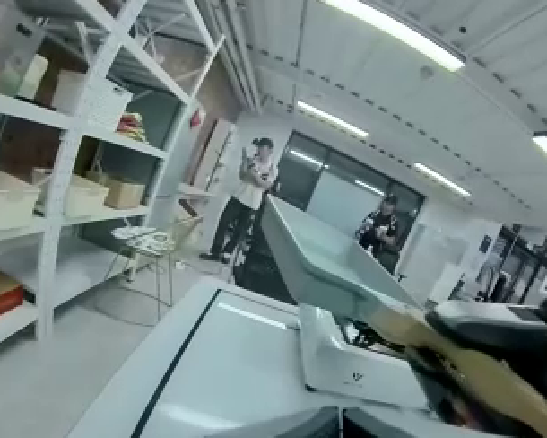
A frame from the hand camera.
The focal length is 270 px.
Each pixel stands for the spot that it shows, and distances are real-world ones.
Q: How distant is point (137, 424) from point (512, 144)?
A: Somewhere around 4.04 m.
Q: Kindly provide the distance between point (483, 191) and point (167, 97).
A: I get 4.83 m.
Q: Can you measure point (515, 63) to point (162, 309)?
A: approx 3.41 m
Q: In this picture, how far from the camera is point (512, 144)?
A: Close to 2.59 m.
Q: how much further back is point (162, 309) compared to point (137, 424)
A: by 1.67 m
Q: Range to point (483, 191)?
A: Estimated at 3.95 m.
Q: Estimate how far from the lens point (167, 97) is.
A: Approximately 2.05 m.
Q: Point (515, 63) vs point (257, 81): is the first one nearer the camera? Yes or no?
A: yes
